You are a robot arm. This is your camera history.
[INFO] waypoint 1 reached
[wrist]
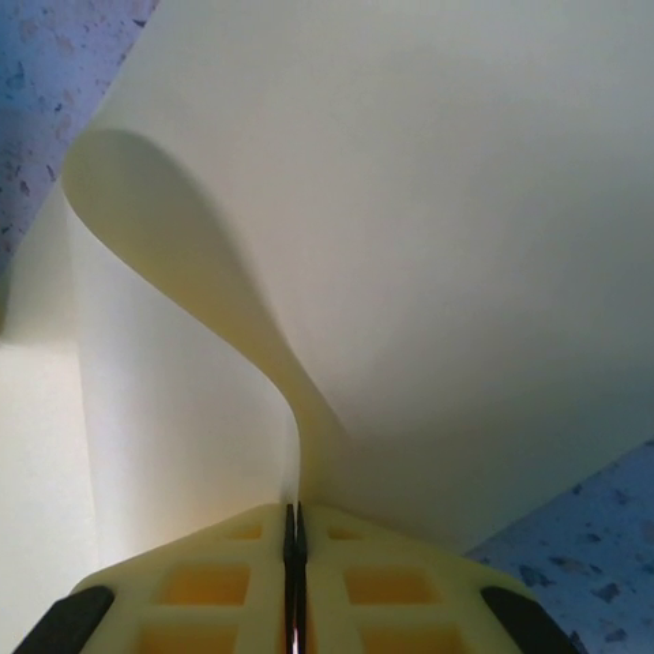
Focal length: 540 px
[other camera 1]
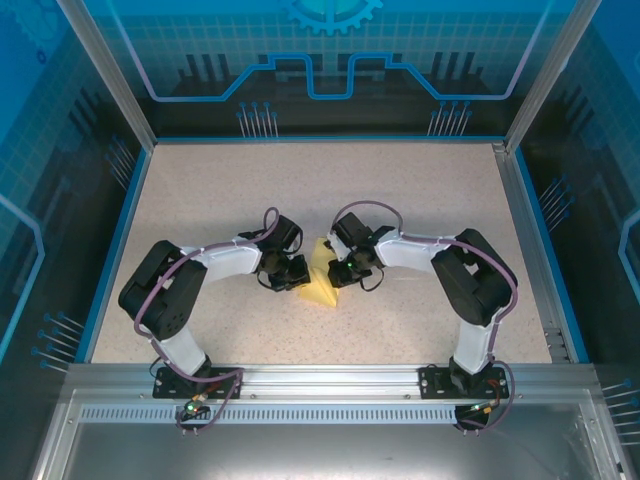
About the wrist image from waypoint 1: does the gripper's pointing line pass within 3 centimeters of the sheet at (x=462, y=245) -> No
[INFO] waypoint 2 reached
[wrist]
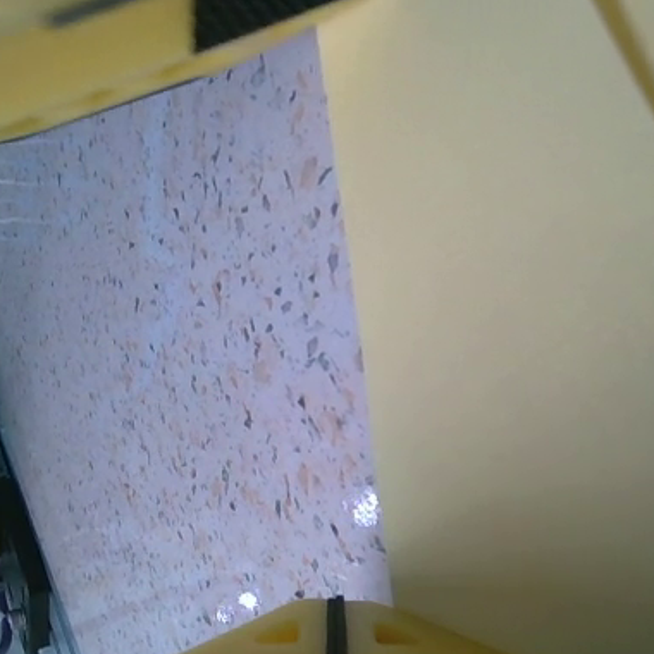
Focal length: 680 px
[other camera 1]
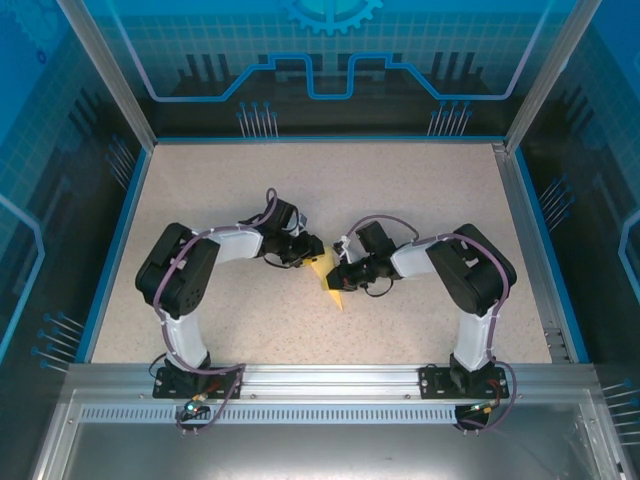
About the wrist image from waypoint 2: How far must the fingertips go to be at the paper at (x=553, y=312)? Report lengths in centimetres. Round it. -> 5 centimeters
